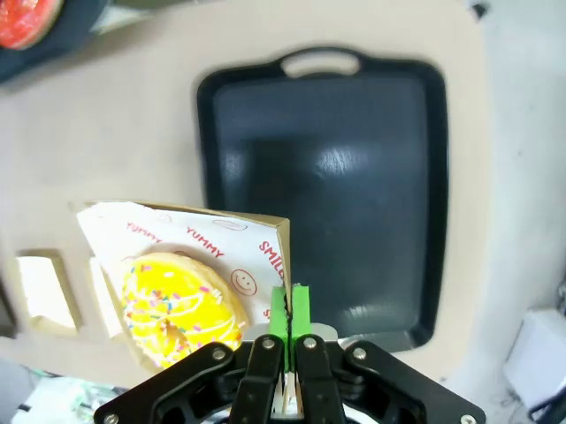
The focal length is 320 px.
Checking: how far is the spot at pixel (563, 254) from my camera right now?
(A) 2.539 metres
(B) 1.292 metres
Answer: B
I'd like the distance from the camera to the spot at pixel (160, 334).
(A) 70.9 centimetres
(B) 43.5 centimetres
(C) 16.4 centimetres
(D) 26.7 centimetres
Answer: C
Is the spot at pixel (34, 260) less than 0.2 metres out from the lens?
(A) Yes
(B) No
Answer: B
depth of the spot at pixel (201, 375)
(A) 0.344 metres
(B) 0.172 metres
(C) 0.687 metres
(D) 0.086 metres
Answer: D
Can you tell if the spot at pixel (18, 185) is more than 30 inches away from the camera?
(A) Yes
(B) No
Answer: B
